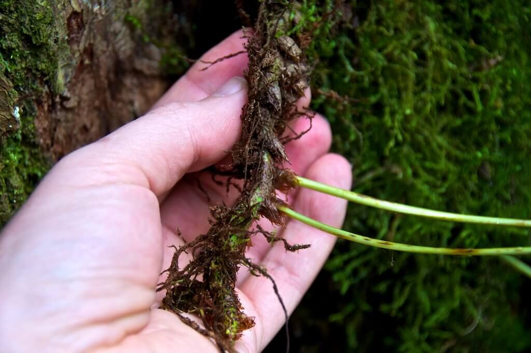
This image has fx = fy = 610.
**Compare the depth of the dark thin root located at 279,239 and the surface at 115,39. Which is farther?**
the surface at 115,39

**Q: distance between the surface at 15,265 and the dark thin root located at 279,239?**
8.1 centimeters

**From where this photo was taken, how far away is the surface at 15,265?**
16.8 centimeters

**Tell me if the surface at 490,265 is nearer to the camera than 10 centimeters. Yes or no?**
no

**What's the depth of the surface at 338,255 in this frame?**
25.5 centimeters

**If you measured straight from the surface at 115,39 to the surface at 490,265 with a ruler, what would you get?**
18.5 centimeters

